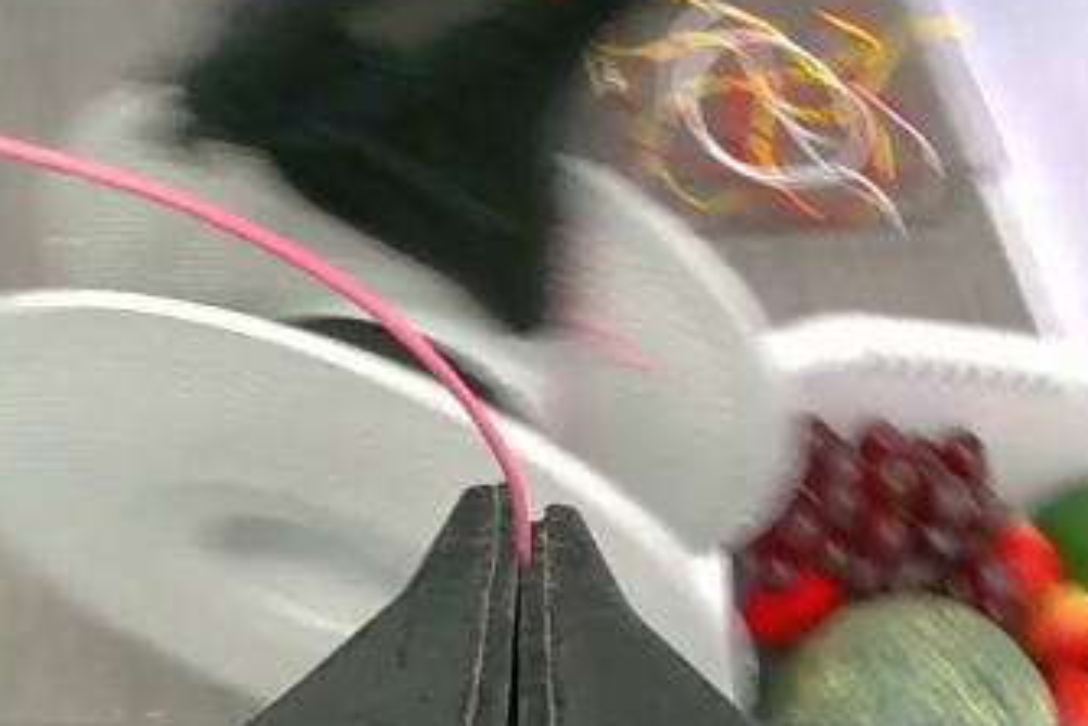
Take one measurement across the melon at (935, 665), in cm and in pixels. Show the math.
Actual size ≈ 10.0 cm
Opposite edges: (780, 665), (1034, 665)
Apparent size = 1034 - 780 = 254 px
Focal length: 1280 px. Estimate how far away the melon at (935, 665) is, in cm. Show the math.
Depth = focal length × actual size / apparent size = 1280 × 10.0 / 254 = 50.4 cm
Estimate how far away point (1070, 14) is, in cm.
77.4
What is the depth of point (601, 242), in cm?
26.6
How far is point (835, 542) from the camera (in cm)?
51.5
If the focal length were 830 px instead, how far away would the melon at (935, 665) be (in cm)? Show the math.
Depth = focal length × actual size / apparent size = 830 × 10.0 / 254 = 32.7 cm
